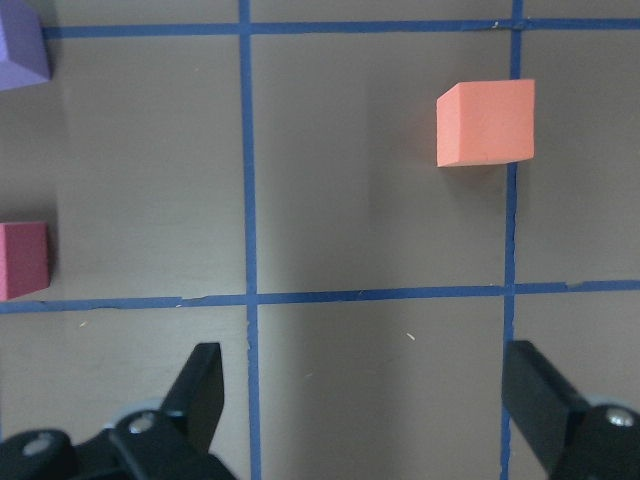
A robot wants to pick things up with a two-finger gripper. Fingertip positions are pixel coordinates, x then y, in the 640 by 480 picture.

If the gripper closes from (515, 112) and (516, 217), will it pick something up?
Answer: No

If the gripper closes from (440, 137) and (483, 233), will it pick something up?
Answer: No

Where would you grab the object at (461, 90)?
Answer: [[461, 76], [508, 172]]

